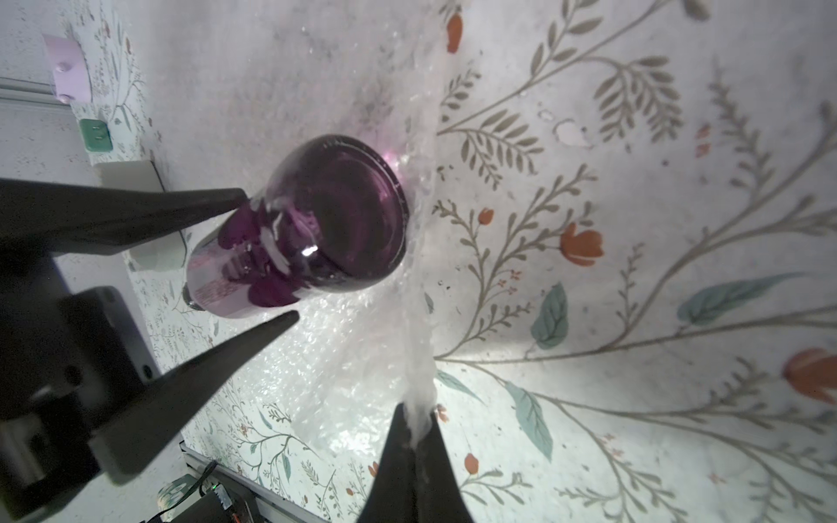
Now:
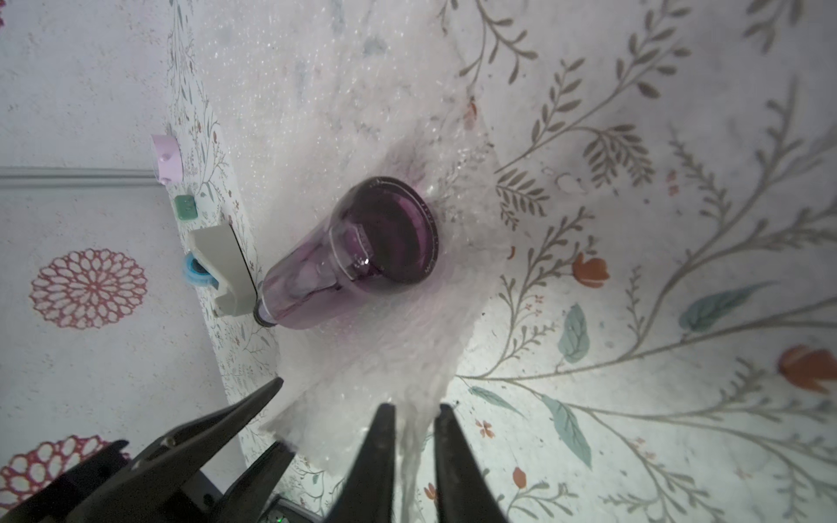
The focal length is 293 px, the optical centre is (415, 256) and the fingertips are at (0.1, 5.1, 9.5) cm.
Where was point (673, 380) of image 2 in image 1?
[659, 376]
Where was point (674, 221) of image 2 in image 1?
[695, 190]
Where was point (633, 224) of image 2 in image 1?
[643, 191]
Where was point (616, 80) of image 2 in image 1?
out of view
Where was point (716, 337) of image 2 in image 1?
[719, 332]
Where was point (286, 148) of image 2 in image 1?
[217, 65]
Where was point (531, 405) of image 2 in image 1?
[493, 391]
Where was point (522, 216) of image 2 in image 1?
[507, 172]
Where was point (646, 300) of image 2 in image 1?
[643, 285]
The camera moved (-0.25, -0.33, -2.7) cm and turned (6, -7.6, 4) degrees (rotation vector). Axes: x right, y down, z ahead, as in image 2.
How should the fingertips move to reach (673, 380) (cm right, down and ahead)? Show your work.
Match in image 1: (659, 376)
Lens distortion: small
With the camera's turn undone = (659, 376) rotated by (-6, 7.6, -4) degrees = (761, 411)
Shift in x = 761 - 673 = 88 px
Pixels from centre = 761 - 415 = 346 px
Depth = (focal length × move right - pixels from centre × move ahead) / shift = (293 × (-0.25) - 346 × (-2.7)) / 88 = (-73.25 - (-934.2)) / 88 = 860.95 / 88 = 9.8 cm
Right of the camera ≈ 8.7 cm
Down from the camera ≈ 3.9 cm
Offset = (right, down, depth) - fingertips = (8.7, 3.9, 9.8) - (0.1, 5.1, 9.5) = (8.6, -1.2, 0.3) cm
Between the fingers? no
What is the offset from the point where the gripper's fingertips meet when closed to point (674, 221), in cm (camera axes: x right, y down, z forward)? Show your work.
Match in image 1: (695, 190)
Lens distortion: small
With the camera's turn undone = (695, 190) rotated by (-6, 7.6, -4) degrees = (767, 191)
Shift in x = 767 - 674 = 93 px
Pixels from centre = 767 - 415 = 352 px
Depth = (focal length × move right - pixels from centre × move ahead) / shift = (293 × (-0.25) - 352 × (-2.7)) / 93 = (-73.25 - (-950.4)) / 93 = 877.15 / 93 = 9.4 cm
Right of the camera = (x - centre x) × depth / focal length = (674 - 415) × 9.4 / 293 = 8.3 cm
Down from the camera = (y - centre y) × depth / focal length = (221 - 256) × 9.4 / 293 = -1.1 cm
Offset = (right, down, depth) - fingertips = (8.3, -1.1, 9.4) - (0.1, 5.1, 9.5) = (8.2, -6.2, -0.1) cm
Between the fingers? no
